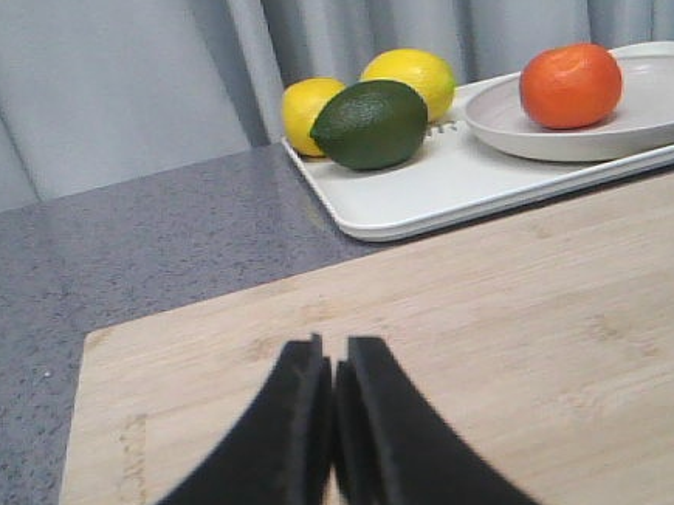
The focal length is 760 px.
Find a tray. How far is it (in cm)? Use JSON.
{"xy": [457, 182], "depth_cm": 51.2}
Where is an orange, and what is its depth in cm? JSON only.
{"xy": [570, 82], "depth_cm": 52.7}
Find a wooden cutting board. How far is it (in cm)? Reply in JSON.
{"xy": [588, 336], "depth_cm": 29.3}
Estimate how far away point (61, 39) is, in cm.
63.3
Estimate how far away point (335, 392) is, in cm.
12.1
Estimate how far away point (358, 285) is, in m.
0.369
